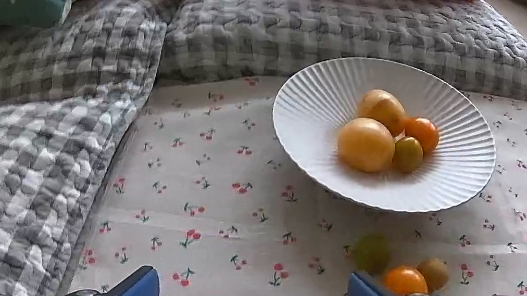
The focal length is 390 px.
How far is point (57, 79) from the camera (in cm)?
38.9
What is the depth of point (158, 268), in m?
0.284
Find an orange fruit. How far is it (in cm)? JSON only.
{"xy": [419, 127], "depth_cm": 33.1}
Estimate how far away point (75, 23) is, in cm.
41.8
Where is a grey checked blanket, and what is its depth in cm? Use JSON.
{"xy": [272, 21], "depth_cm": 41.9}
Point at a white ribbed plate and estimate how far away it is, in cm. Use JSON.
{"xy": [318, 98], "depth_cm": 37.2}
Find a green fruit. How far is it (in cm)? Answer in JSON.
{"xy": [370, 251], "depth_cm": 26.8}
